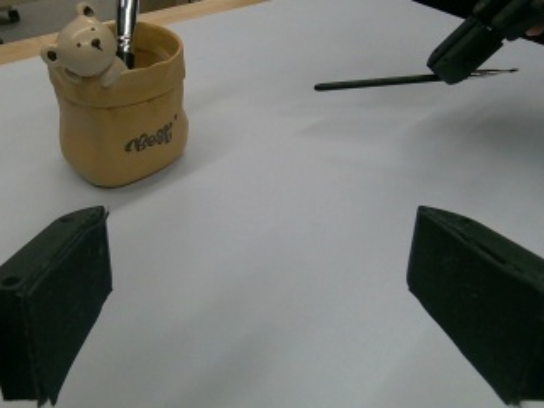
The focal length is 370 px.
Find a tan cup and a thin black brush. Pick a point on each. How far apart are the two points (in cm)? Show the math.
Tan cup: at (119, 111), depth ≈ 20.4 cm
Thin black brush: at (378, 82), depth ≈ 31.9 cm
Gap in the image plane ≈ 19.9 cm
Depth gap = 31.9 - 20.4 = 11.5 cm
Total distance = √(gap in the image plane² + depth gap²) = √(19.9² + 11.5²) = 23.0 cm
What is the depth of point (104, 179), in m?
0.230
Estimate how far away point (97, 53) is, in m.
0.173
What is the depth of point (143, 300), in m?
0.189
